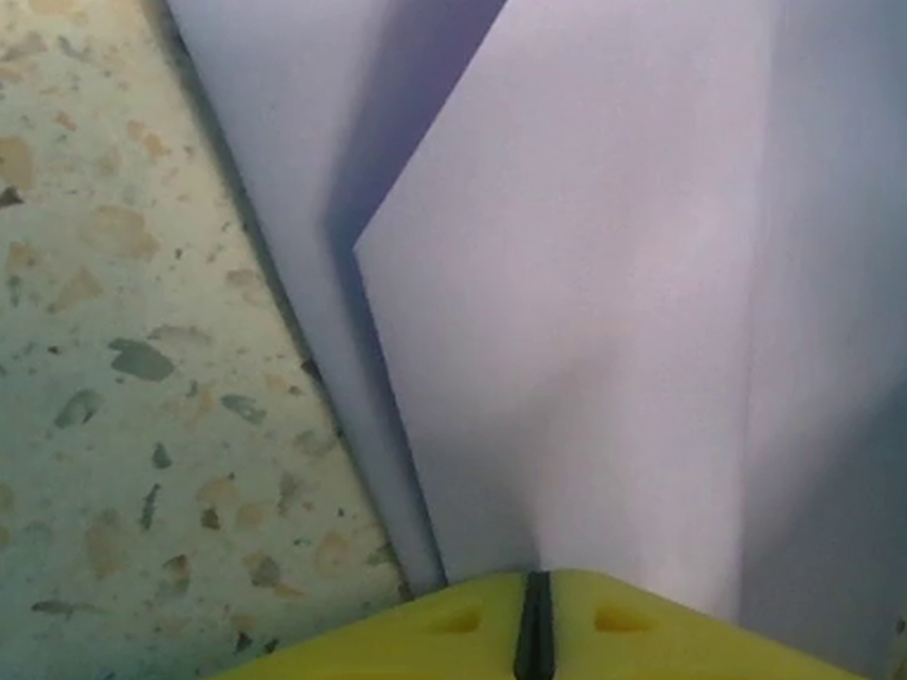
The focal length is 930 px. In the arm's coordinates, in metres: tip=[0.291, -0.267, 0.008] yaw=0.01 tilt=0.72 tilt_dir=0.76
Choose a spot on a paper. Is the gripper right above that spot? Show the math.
Paper: pixel (664, 185)
Where the gripper would land: (526, 612)
Error right in the picture ≈ 0.015 m
Error up in the picture ≈ 0.044 m
Picture right, in the arm's axes = (cos(yaw), sin(yaw)) = (cos(0.01), sin(0.01)) = (1.000, 0.010)
Picture up, in the arm's axes = (-sin(yaw), cos(yaw)) = (-0.010, 1.000)
Move = error right × picture right + error up × picture up = 0.015 × (1.000, 0.010) + 0.044 × (-0.010, 1.000) = (0.015, 0.044) m
New position = tip + move = (0.291, -0.267) + (0.015, 0.044) = (0.306, -0.223) m
Length of the move = √(0.015² + 0.044²) = 0.046 m
Lined up (within 0.02 m)? 0.046 ≥ 0.02, so no
